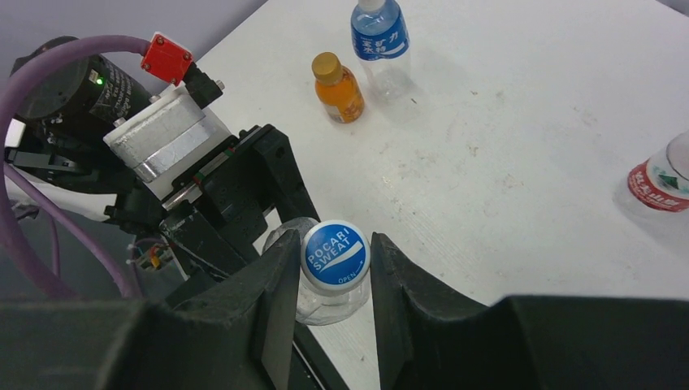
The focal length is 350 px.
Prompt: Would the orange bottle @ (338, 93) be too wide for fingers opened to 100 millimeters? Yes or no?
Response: no

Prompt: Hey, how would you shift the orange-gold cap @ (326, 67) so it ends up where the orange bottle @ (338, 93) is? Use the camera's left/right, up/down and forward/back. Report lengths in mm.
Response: right 16, down 27, forward 30

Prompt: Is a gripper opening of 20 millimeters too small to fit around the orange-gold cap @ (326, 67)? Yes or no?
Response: yes

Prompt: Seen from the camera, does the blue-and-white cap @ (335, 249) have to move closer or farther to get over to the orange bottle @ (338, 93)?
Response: farther

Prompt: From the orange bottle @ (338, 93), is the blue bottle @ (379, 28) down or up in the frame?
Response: up

